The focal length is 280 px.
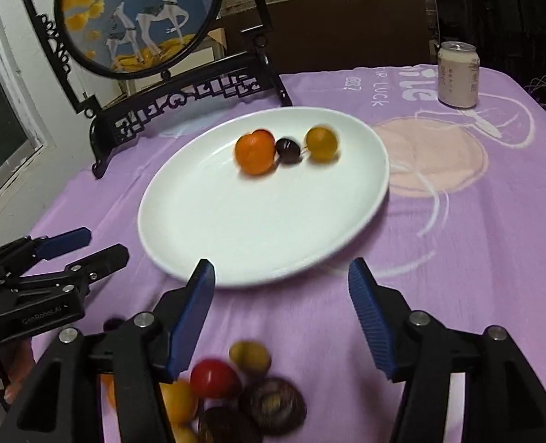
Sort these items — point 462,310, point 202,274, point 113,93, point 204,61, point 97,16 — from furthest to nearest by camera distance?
point 113,93, point 204,61, point 97,16, point 462,310, point 202,274

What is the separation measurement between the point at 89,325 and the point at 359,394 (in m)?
0.25

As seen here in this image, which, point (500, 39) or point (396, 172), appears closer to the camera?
point (396, 172)

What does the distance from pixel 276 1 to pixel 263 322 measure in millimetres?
1171

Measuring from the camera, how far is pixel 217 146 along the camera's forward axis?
35.5 cm

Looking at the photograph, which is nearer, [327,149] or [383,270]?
[383,270]

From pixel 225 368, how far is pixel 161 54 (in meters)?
0.47

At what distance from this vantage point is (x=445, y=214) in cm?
21.1

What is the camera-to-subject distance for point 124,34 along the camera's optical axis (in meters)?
0.35

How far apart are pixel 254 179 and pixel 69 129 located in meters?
1.30

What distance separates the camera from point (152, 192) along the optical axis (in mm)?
297

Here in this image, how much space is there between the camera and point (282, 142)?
297 mm

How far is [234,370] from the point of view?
161 millimetres

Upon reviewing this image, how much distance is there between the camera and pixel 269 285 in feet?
0.71

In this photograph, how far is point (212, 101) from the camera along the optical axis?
19.98 inches

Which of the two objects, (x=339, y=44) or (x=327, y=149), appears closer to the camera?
(x=327, y=149)

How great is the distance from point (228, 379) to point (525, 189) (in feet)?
0.99

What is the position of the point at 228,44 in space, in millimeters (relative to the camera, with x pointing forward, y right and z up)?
(1012, -197, 745)

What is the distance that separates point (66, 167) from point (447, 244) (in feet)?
4.83

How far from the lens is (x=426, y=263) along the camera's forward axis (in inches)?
7.47

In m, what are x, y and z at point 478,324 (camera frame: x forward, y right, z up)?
(0.143, 0.135, -0.074)

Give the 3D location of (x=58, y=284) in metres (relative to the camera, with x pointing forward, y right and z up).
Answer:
(0.128, -0.126, -0.041)

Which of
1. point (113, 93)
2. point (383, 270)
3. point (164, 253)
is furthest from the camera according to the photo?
point (113, 93)
